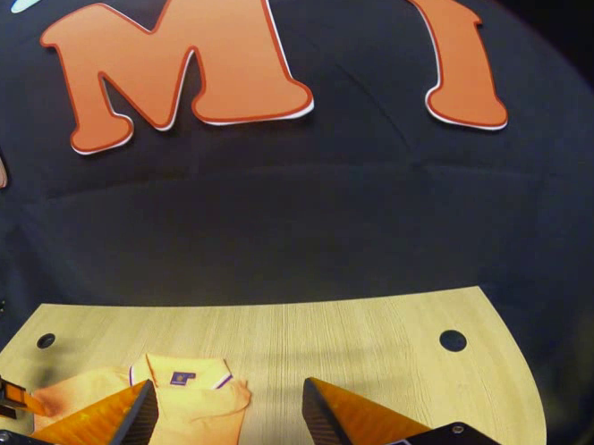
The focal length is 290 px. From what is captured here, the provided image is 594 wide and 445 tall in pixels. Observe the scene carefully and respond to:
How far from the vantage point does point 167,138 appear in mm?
340

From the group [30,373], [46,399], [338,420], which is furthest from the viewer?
[30,373]

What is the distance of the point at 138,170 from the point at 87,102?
145 millimetres

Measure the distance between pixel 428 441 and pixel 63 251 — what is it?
2.102 feet

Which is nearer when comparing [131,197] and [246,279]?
[131,197]

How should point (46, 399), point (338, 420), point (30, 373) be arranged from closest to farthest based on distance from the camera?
point (338, 420), point (46, 399), point (30, 373)

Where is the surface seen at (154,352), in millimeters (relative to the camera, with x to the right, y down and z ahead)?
(-236, 251, 398)

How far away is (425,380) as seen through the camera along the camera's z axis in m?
0.337

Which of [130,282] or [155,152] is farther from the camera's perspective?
[130,282]

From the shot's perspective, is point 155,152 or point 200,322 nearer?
point 155,152

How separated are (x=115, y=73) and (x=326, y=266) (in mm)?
459

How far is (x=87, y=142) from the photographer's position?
32.4cm

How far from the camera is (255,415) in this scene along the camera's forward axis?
0.291 m

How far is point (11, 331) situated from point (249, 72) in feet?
2.883

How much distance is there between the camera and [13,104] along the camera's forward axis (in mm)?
260

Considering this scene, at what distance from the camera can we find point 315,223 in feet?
1.401

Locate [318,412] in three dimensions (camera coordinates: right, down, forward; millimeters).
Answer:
(16, 94, 103)

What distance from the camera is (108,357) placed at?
0.372 meters

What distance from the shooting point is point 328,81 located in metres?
0.309

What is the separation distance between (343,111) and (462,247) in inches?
13.03

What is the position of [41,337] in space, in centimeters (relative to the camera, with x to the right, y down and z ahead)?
(-55.0, 27.2, 39.3)

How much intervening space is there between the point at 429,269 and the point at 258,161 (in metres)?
0.365

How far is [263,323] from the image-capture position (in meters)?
0.479
